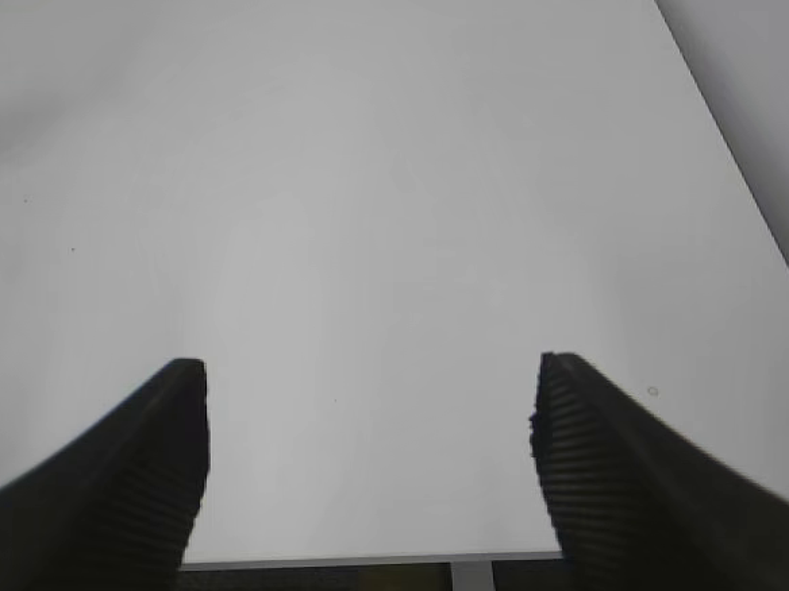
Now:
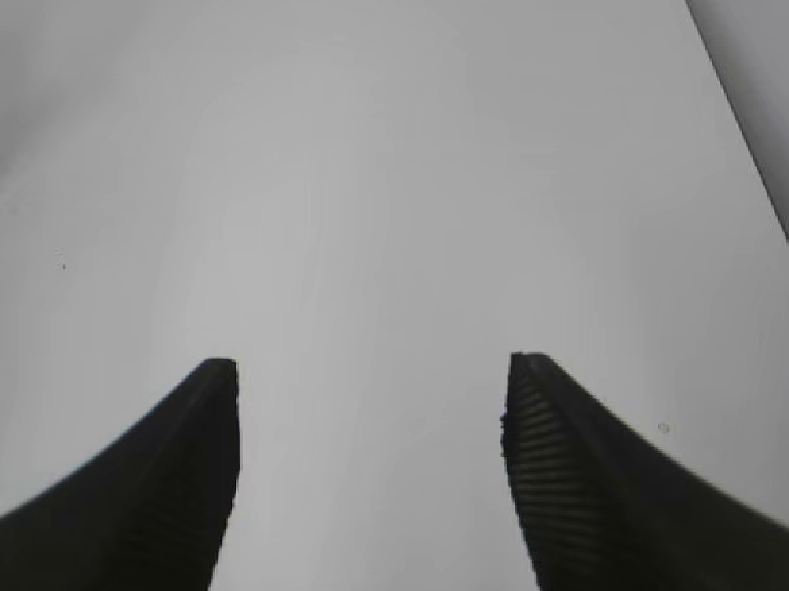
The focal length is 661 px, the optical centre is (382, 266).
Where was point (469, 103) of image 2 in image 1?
[460, 104]
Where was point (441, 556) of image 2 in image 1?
[440, 512]
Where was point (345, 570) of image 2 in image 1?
[346, 525]
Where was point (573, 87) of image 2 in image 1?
[558, 90]
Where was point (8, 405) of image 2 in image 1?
[16, 373]
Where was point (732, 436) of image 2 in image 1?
[722, 400]
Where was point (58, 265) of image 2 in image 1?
[67, 246]
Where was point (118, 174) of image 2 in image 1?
[126, 166]
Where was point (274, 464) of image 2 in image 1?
[276, 427]
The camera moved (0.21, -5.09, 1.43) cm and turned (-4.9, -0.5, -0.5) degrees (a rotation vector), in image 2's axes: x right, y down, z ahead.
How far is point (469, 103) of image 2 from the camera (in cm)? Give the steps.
In image 1: (460, 104)
Lens distortion: small
Without the rotation = (460, 104) rotated by (4.9, 0.5, 0.5) degrees = (470, 43)
Parallax in y = 43 − 103 = -60 px
Pixels from centre = 43 − 266 = -223 px
Depth = (focal length × move down − pixels from centre × move ahead) ÷ parallax = (661 × (-5.09) − (-223) × 1.43) ÷ (-60) = (-3364.49 − (-318.89)) ÷ (-60) = -3045.6 ÷ (-60) = 50.8 cm
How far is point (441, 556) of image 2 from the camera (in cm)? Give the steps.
In image 1: (440, 512)
Lens distortion: small
Without the rotation = (440, 512) rotated by (4.9, 0.5, 0.5) degrees = (442, 450)
Parallax in y = 450 − 556 = -106 px
Pixels from centre = 450 − 266 = 184 px
Depth = (focal length × move down − pixels from centre × move ahead) ÷ parallax = (661 × (-5.09) − 184 × 1.43) ÷ (-106) = (-3364.49 − 263.12) ÷ (-106) = -3627.61 ÷ (-106) = 34.2 cm
